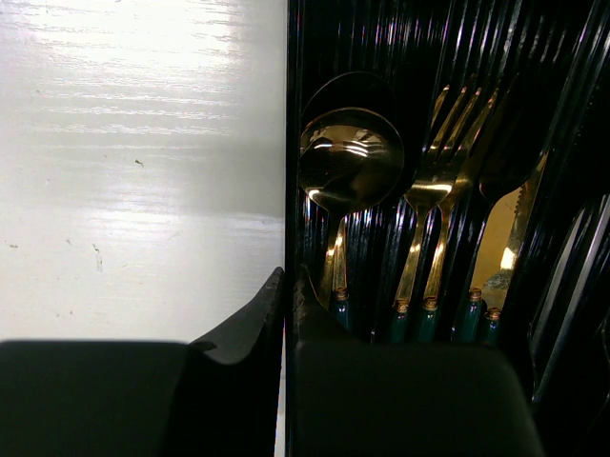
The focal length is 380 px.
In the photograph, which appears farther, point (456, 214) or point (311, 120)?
point (456, 214)

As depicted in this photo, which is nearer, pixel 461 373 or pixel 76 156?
pixel 461 373

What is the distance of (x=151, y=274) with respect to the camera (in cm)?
18.1

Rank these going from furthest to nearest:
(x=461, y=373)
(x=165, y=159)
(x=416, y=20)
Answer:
(x=165, y=159), (x=416, y=20), (x=461, y=373)

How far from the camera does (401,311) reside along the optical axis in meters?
0.190

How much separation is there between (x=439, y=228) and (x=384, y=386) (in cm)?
15.3

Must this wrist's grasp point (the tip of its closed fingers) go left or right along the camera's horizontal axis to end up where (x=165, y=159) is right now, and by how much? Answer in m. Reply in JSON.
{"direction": "left", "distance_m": 0.052}

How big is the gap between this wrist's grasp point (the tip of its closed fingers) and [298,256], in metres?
0.025

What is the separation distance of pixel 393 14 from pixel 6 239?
18.7 cm

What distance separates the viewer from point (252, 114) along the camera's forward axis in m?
0.150

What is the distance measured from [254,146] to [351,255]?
0.218ft

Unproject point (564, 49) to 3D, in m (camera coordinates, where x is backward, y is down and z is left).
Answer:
(-0.139, -0.068, -0.098)

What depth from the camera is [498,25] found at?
5.31 inches

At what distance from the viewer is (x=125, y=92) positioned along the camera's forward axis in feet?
0.466

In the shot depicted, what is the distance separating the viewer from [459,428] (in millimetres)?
29

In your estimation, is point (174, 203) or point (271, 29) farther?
point (174, 203)

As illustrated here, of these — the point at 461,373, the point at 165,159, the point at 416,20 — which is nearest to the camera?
the point at 461,373

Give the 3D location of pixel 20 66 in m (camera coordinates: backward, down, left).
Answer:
(-0.135, -0.060, 0.103)

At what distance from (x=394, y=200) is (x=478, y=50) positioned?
0.065m

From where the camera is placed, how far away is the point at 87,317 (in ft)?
0.624

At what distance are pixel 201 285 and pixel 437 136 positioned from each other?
0.422ft

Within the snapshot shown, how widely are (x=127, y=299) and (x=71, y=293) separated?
2.6cm

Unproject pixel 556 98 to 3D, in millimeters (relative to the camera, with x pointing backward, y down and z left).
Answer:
(-146, -53, -99)

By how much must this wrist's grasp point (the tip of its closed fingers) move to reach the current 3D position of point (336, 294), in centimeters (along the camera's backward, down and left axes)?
(-3.1, 1.4, -2.1)

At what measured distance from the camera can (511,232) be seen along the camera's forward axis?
0.176 m

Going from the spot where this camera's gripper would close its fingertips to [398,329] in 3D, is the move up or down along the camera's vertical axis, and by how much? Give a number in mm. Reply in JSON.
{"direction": "down", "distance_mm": 34}

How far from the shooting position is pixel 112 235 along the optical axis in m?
0.170
